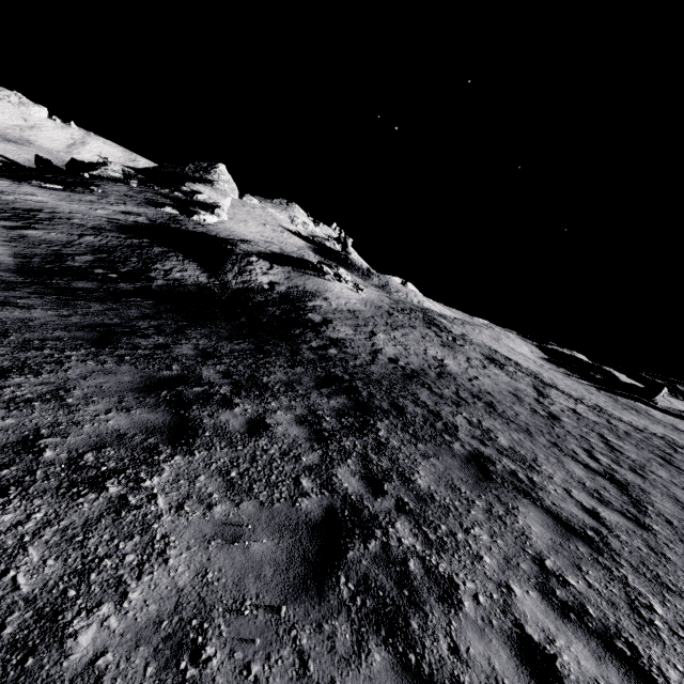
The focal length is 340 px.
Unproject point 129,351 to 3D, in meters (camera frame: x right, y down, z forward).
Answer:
(-4.43, 0.19, 7.14)

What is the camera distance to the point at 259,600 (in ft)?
8.49

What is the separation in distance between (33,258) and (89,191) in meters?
30.5

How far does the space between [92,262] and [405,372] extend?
1784 cm

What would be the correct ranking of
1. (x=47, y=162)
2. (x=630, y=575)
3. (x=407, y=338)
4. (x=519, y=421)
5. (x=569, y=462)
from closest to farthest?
(x=630, y=575) < (x=569, y=462) < (x=519, y=421) < (x=407, y=338) < (x=47, y=162)

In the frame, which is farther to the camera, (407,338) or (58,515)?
(407,338)

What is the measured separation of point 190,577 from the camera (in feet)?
8.54

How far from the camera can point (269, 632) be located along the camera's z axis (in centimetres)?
238

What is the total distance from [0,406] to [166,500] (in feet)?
8.22

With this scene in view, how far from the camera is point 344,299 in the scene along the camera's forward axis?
1096 inches

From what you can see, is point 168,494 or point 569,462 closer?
point 168,494

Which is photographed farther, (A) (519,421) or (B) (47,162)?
(B) (47,162)

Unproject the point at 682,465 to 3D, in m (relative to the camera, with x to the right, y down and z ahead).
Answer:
(12.18, 4.42, 12.23)

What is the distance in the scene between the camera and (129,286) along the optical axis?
1622 cm

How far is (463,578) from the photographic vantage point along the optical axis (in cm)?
343

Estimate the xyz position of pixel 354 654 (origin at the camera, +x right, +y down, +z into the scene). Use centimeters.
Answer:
(9, 219, 240)

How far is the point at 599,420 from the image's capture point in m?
16.2

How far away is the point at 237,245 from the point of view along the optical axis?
32688 millimetres

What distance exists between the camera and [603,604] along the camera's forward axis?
12.2 ft

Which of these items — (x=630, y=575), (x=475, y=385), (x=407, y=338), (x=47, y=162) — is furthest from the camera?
(x=47, y=162)

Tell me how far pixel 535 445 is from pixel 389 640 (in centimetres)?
784

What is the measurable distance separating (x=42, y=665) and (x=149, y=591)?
0.62 metres

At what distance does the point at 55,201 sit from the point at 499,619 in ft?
135
